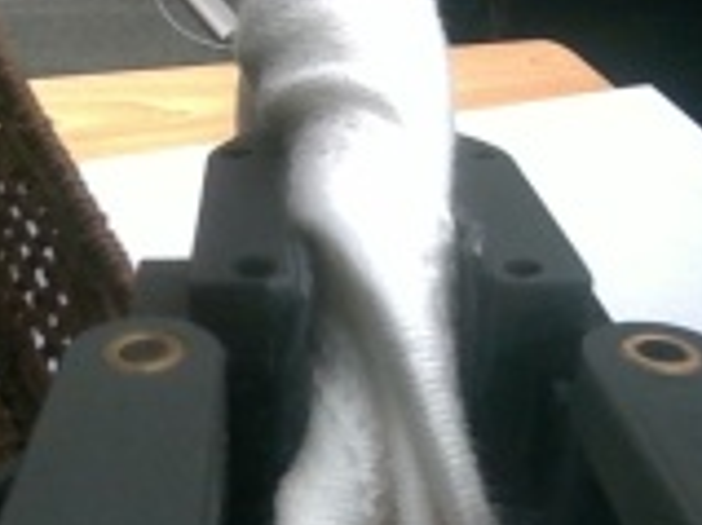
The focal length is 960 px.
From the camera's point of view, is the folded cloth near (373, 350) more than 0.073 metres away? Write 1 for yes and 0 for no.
1
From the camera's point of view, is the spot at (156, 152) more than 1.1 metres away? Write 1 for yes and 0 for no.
0
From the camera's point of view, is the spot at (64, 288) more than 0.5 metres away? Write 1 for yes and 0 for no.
0
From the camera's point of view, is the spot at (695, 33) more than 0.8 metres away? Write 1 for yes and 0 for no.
1
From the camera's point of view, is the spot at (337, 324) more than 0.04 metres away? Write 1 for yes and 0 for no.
1
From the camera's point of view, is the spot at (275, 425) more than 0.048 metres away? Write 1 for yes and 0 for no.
1
